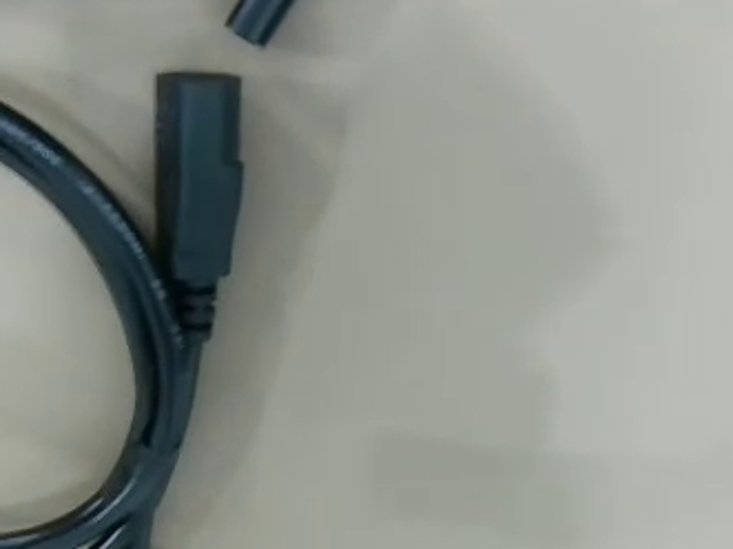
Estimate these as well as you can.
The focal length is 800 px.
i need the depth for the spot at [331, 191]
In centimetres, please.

Roughly 18.9 centimetres.

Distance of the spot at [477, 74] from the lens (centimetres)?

18.4 centimetres or so.

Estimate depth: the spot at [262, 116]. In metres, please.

0.183 metres or so.

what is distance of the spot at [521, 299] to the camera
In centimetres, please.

Depth: 19.8 centimetres.

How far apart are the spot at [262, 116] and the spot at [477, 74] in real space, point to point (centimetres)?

approx 5.0 centimetres

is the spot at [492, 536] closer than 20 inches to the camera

Yes

